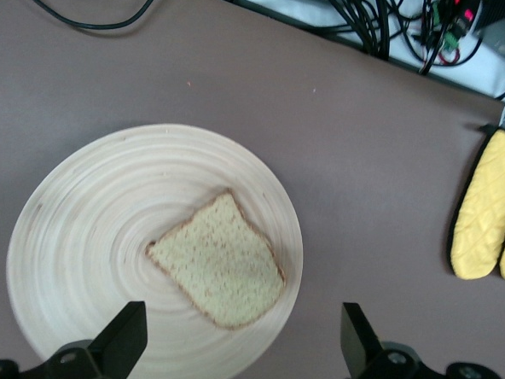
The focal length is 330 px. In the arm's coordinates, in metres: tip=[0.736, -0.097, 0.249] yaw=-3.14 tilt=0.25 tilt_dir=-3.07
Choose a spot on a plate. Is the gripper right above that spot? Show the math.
Plate: at (78, 263)
Spot straight below the gripper: (208, 240)
Offset right in the image ≈ -0.137 m
Offset up in the image ≈ -0.019 m
Image right, in the arm's axes = (cos(yaw), sin(yaw)) = (cos(-3.14), sin(-3.14)) = (-1.000, -0.002)
Image up, in the arm's axes = (-sin(yaw), cos(yaw)) = (0.002, -1.000)
Move = offset right * image right + offset up * image up = -0.137 * (-1.000, -0.002) + (-0.019) * (0.002, -1.000) = (0.137, 0.019) m
New position = tip + move = (0.736, -0.097) + (0.137, 0.019) = (0.873, -0.078) m
Distance to move = sqrt(0.137^2 + 0.019^2) = 0.138 m
Lined up (within 0.02 m)? 0.138 >= 0.02, so no
